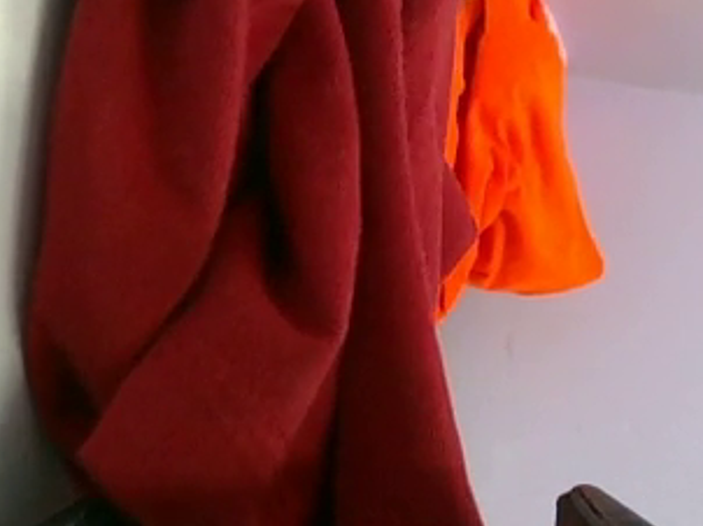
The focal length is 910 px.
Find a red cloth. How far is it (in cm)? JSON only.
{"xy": [254, 233], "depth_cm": 14.4}
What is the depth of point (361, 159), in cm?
15.1
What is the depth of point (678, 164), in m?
0.82
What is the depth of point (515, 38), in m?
0.59
